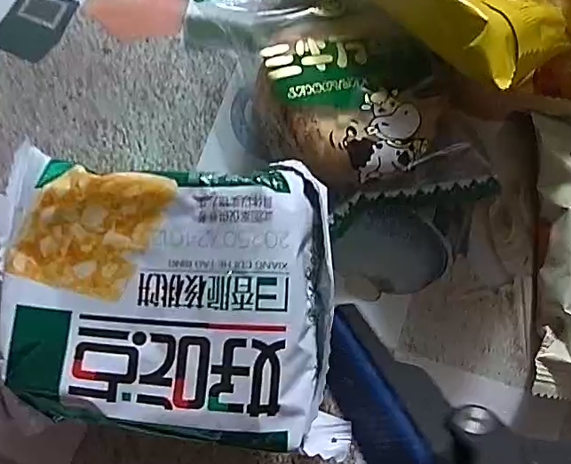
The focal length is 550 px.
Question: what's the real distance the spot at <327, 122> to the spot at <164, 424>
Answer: 7.7 cm

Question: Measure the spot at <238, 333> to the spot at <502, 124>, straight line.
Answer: 11.5 cm

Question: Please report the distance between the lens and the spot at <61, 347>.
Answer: 9.9 cm

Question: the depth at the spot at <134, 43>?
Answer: 14.4 cm

